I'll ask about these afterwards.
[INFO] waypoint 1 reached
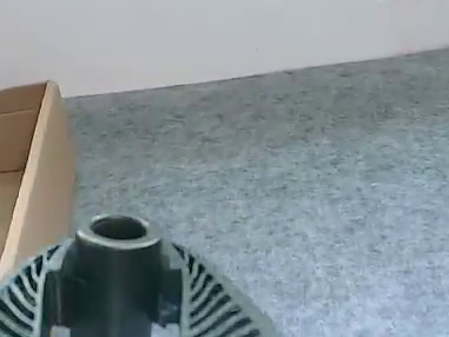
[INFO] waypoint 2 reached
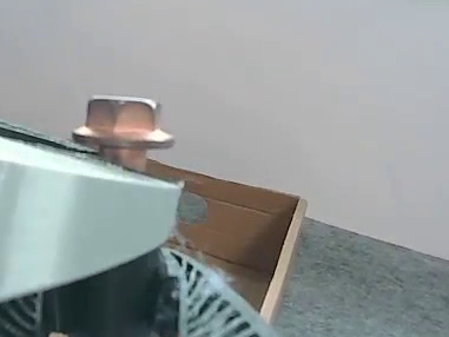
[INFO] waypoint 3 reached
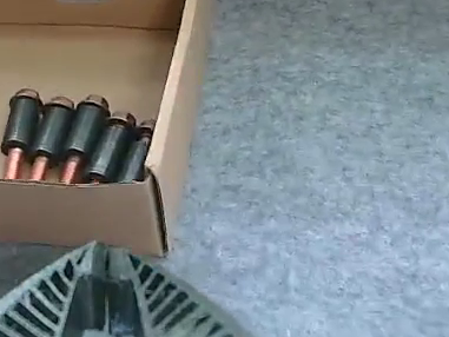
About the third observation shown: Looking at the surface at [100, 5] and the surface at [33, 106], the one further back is the surface at [100, 5].
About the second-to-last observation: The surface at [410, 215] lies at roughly 466 mm from the camera.
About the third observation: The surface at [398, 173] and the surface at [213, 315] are 215 mm apart.
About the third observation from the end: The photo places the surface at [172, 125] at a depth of 429 mm.
